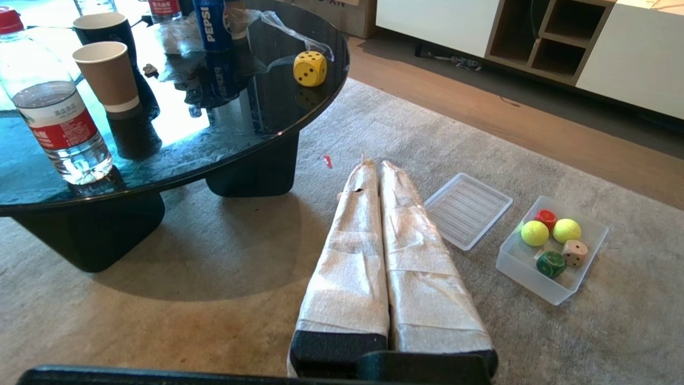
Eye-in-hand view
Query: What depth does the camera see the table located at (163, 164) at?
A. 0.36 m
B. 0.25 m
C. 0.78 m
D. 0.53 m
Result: D
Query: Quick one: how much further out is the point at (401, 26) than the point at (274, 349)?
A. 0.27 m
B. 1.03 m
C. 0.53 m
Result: B
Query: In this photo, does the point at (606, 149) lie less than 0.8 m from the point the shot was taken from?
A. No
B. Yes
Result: A
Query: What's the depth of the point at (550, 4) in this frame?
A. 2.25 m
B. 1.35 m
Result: B
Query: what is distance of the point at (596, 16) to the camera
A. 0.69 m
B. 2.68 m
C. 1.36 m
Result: C
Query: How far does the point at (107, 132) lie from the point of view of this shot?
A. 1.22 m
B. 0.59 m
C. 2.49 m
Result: B
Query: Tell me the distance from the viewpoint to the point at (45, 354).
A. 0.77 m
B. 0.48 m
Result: A
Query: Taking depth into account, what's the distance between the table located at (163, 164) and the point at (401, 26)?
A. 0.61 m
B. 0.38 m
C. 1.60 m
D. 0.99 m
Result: C
